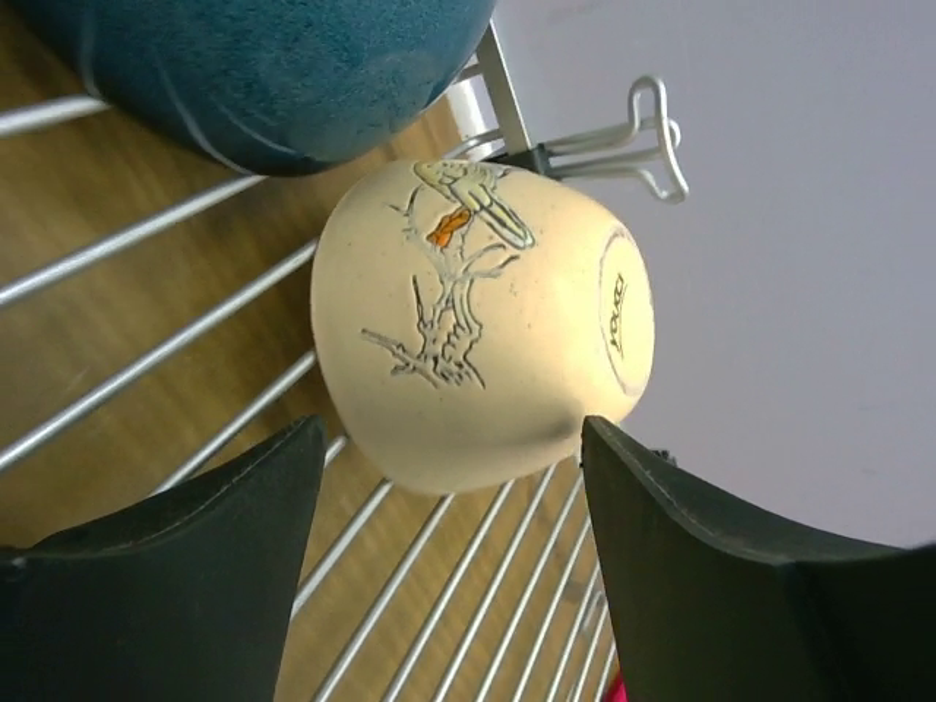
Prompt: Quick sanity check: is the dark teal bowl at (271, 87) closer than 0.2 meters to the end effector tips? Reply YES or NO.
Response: YES.

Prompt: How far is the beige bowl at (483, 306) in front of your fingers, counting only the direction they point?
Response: 1.4 centimeters.

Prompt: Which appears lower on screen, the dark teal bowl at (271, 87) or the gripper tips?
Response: The gripper tips.

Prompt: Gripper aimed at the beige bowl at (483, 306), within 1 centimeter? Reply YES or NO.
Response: NO.

